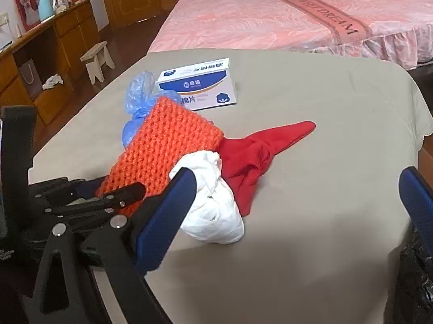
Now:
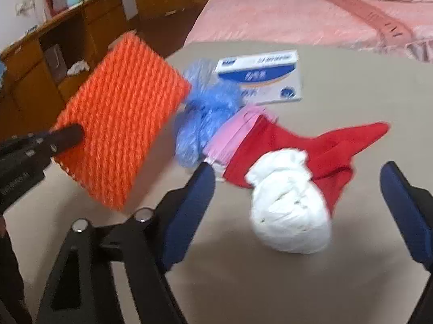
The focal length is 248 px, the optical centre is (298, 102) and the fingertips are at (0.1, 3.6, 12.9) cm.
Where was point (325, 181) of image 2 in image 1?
[239, 178]
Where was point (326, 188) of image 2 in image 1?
[236, 184]
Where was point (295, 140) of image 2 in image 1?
[223, 143]
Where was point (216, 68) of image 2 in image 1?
[158, 78]
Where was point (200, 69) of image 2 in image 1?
[144, 81]
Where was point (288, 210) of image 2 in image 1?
[201, 204]
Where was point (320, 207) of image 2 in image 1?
[227, 200]
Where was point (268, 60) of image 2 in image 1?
[203, 69]
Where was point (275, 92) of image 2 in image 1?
[211, 98]
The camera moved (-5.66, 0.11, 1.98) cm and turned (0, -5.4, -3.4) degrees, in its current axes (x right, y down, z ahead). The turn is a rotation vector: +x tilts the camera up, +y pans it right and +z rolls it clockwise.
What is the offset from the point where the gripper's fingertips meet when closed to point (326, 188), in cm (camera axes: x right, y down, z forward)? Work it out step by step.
In image 1: (236, 184)
Lens distortion: too large to triangulate
Depth ≈ 17.6 cm
Right of the camera ≈ 2.0 cm
Down from the camera ≈ 6.4 cm
From the fingertips = (right, down, depth) - fingertips = (2.0, 6.4, 17.6) - (0.1, 3.6, 12.9) = (1.9, 2.8, 4.7) cm
Would the fingertips close on that exact spot? no
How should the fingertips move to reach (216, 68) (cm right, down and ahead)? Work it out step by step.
In image 1: (158, 78)
Lens distortion: too large to triangulate
Depth ≈ 29.3 cm
Right of the camera ≈ -10.2 cm
Down from the camera ≈ -4.3 cm
From the fingertips = (right, down, depth) - fingertips = (-10.2, -4.3, 29.3) - (0.1, 3.6, 12.9) = (-10.3, -7.9, 16.4) cm
Would the fingertips close on that exact spot? no
